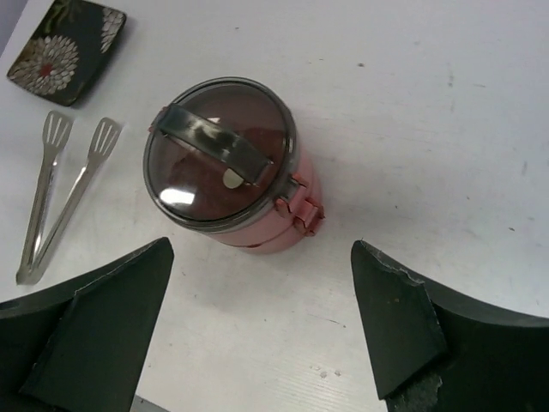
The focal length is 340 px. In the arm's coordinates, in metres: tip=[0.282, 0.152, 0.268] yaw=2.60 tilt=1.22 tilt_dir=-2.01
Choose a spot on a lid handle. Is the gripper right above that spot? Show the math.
Lid handle: at (177, 124)
Spot straight below the gripper: (332, 293)
Error right in the image ≈ -0.090 m
Error up in the image ≈ 0.116 m
Image right, in the arm's axes = (cos(yaw), sin(yaw)) = (cos(2.60), sin(2.60)) = (-0.857, 0.516)
Image up, in the arm's axes = (-sin(yaw), cos(yaw)) = (-0.516, -0.857)
Move = error right × image right + error up × image up = -0.090 × (-0.857, 0.516) + 0.116 × (-0.516, -0.857) = (0.017, -0.146) m
Target = tip + move = (0.282, 0.152) + (0.017, -0.146) = (0.299, 0.006) m
Distance to move = √(0.017² + (-0.146)²) = 0.147 m
Lined up (within 0.02 m)? 0.147 ≥ 0.02, so no
